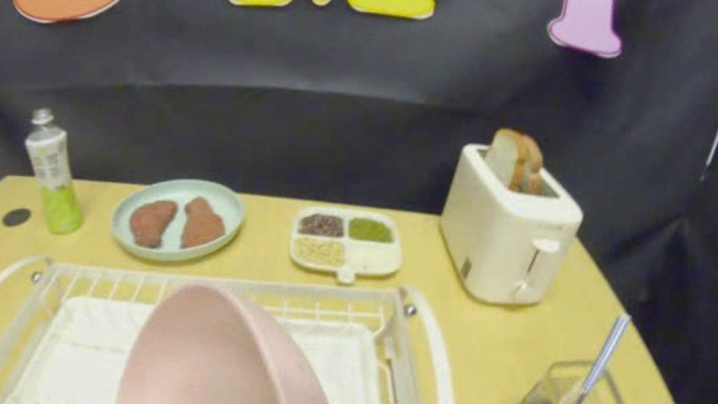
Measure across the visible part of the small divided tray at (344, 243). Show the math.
Real size ≈ 16.7 cm
Opposite edges: (290, 240), (400, 251)
Size in pixels = √((400 - 290)² + (251 - 240)²) = 111 px
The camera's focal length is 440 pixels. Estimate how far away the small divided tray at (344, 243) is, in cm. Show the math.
Depth = focal length × real size / size in pixels = 440 × 16.7 / 111 = 66.2 cm
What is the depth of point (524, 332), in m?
0.54
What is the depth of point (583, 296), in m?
0.62
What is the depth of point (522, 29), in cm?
63.2
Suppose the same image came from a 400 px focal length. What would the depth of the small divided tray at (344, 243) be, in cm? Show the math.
Depth = focal length × real size / size in pixels = 400 × 16.7 / 111 = 60.2 cm
